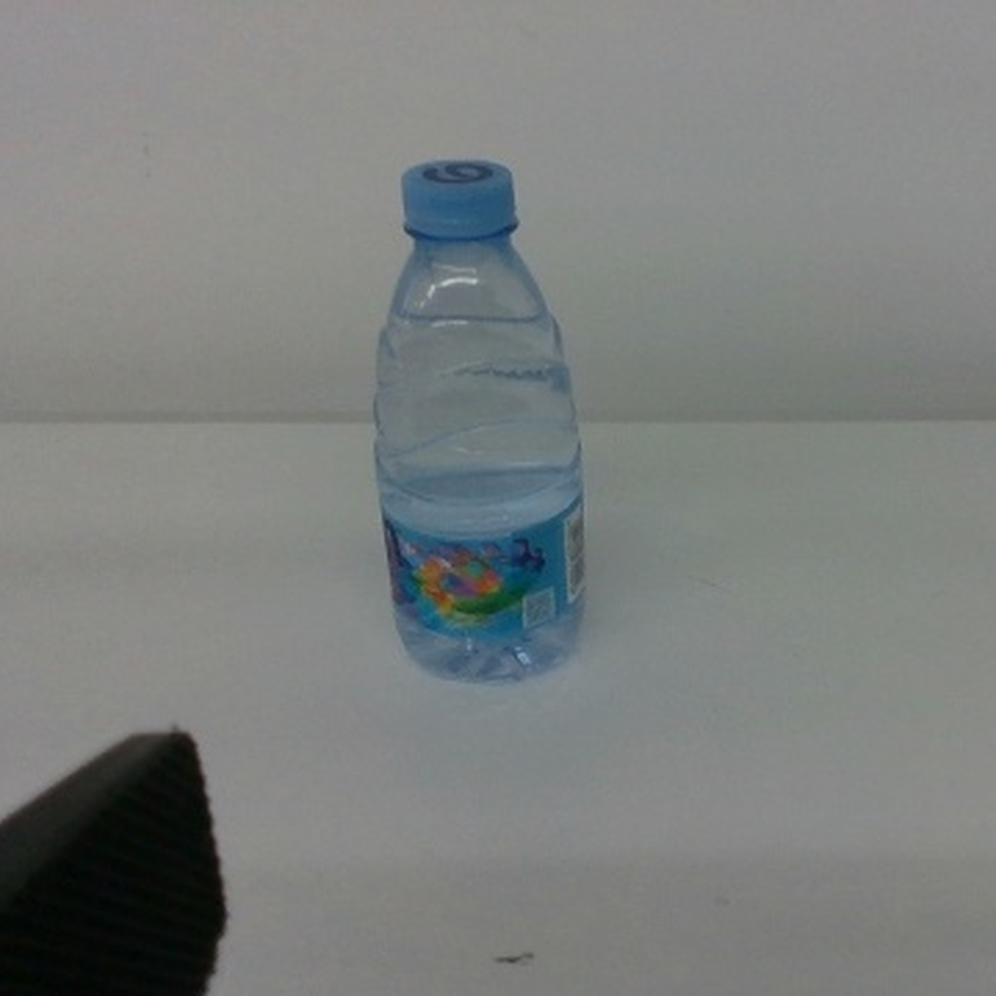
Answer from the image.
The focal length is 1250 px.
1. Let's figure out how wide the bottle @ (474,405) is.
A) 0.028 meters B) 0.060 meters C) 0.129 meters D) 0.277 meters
B
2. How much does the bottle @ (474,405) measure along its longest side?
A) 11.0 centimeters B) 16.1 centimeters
B
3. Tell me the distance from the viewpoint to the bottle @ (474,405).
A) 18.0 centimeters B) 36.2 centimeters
B
